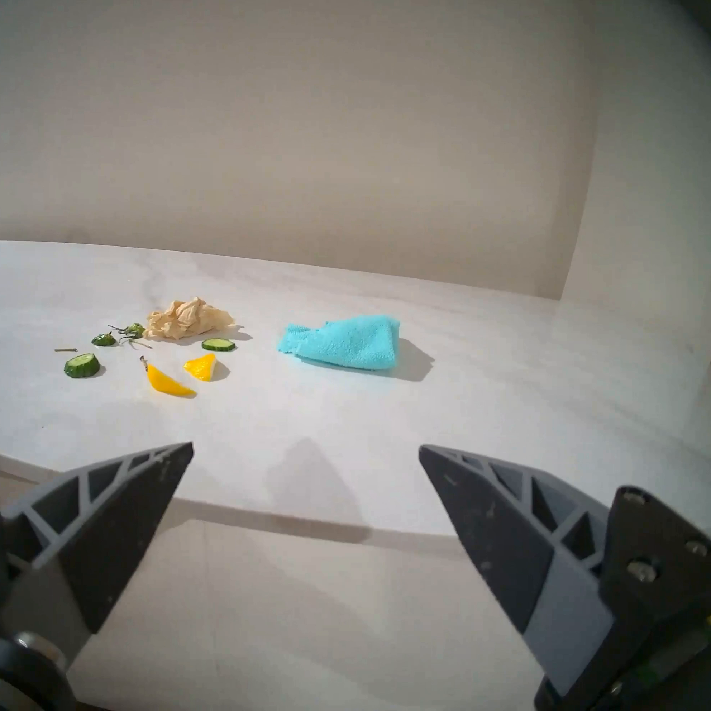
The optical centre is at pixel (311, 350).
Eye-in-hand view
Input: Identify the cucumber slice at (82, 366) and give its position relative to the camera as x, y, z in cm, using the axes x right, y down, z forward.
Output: [-16.8, 1.2, 24.2]
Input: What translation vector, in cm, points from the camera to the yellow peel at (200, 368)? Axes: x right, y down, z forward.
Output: [-8.4, 1.3, 26.2]
